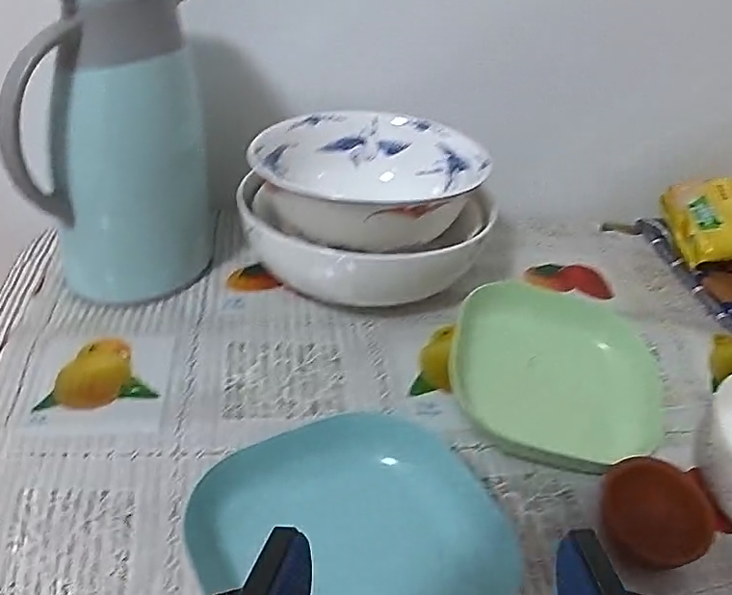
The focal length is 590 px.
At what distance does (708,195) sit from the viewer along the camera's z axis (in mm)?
527

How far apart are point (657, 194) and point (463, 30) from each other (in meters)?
0.302

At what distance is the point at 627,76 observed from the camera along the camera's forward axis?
21.18 inches

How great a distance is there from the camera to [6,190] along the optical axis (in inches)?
19.47

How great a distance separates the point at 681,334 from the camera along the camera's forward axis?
443 millimetres

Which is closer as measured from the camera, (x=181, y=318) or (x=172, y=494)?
(x=172, y=494)

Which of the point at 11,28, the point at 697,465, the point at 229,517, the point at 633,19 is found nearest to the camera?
the point at 229,517

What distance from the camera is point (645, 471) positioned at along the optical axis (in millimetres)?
301

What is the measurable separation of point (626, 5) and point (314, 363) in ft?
1.479

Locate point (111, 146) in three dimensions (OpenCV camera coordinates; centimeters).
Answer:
(-17.1, -10.5, 36.3)

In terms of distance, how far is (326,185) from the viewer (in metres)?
0.508

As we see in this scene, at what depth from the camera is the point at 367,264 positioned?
378 millimetres

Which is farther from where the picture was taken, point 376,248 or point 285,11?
point 285,11

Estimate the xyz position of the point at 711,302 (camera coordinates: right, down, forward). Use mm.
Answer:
(326, -5, 497)

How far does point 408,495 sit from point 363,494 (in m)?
0.024

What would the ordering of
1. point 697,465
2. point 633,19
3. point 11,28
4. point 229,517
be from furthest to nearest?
point 633,19 → point 11,28 → point 697,465 → point 229,517

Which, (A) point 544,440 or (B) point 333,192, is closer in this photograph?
(A) point 544,440

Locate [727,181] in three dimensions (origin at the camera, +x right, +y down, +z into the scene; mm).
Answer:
(370, -136, 530)

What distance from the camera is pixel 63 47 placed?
1.088ft

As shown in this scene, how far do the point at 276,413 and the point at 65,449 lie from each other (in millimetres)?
133

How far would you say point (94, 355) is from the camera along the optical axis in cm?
37.7

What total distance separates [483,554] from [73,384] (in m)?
0.276

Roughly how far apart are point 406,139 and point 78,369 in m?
0.324
